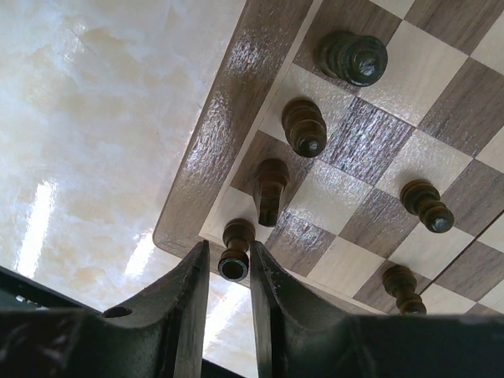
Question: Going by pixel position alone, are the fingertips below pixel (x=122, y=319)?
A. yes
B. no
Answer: B

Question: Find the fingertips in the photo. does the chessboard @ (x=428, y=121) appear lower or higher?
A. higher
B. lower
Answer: A

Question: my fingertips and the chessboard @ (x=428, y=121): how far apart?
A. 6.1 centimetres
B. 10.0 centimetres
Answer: B

